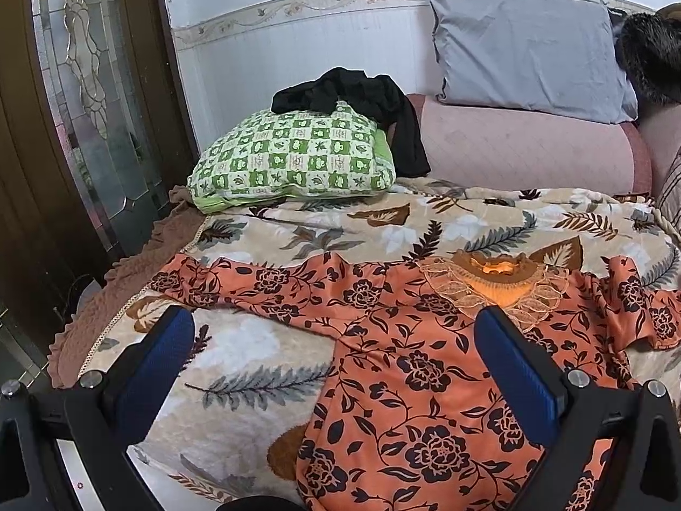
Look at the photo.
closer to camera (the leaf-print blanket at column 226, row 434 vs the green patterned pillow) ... The leaf-print blanket
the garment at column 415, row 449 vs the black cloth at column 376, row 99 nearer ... The garment
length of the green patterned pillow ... 505mm
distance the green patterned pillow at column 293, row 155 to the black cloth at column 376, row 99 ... 277mm
